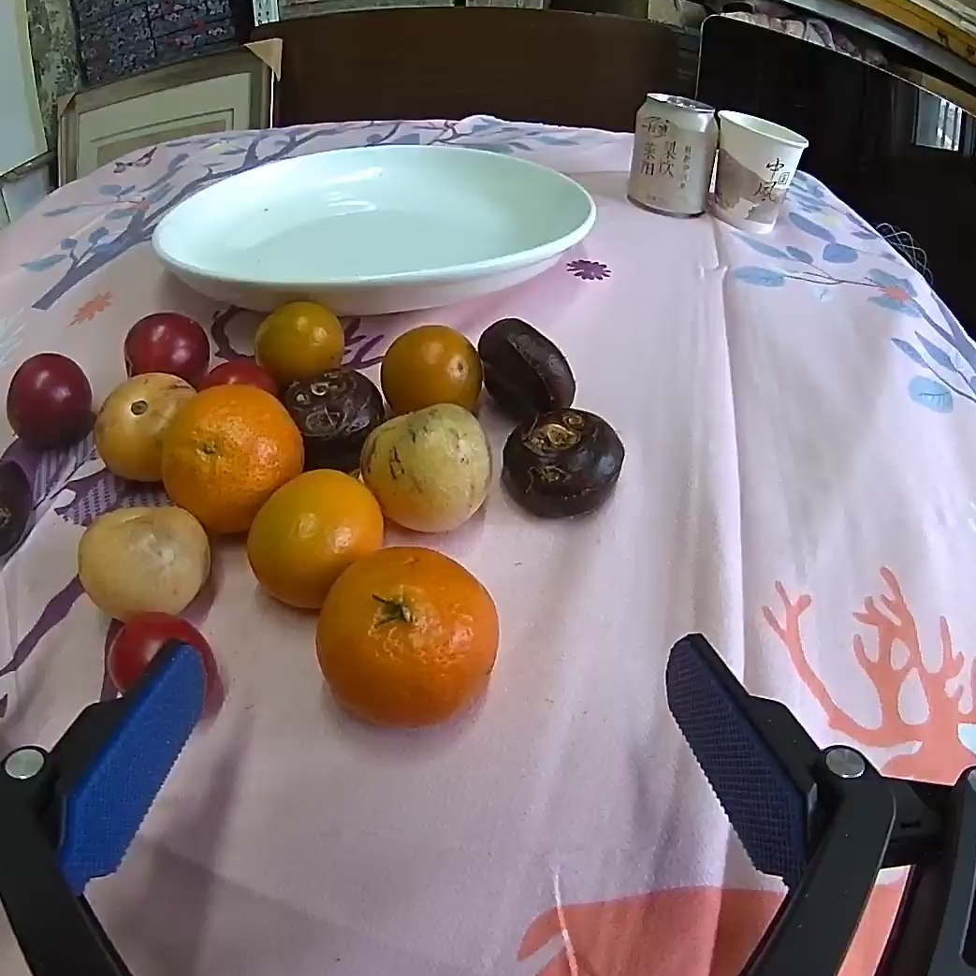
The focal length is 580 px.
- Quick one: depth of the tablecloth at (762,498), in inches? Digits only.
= 7.5
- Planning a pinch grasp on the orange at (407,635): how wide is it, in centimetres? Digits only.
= 4.3
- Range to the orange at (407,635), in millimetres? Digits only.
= 123
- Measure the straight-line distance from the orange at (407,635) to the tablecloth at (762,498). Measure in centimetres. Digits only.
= 14.6
